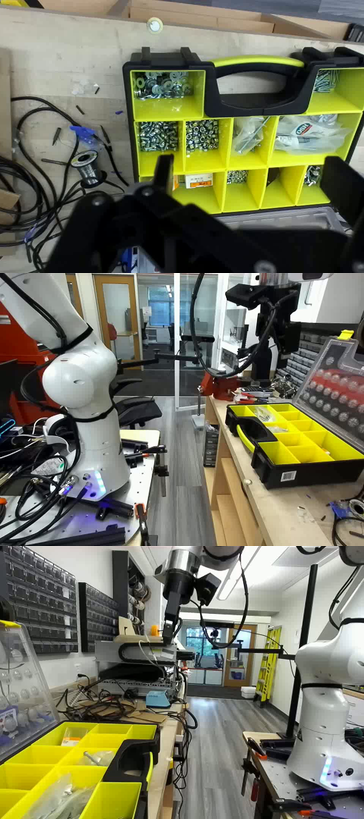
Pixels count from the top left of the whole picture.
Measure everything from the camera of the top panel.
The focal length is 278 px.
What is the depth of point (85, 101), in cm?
51.3
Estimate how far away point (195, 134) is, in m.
0.547
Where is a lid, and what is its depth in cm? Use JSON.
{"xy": [289, 219], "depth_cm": 60.1}
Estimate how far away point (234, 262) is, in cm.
7.1
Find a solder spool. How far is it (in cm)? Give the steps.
Pixel: (89, 168)
Opposite edges: (81, 152), (96, 186)
Size in the image = √((96 − 81)² + (186 − 152)²) = 37 px
Physical size ≈ 7.5 cm
Distance = focal length × physical size / size in the image = 278 × 7.5 / 37 = 56.4 cm
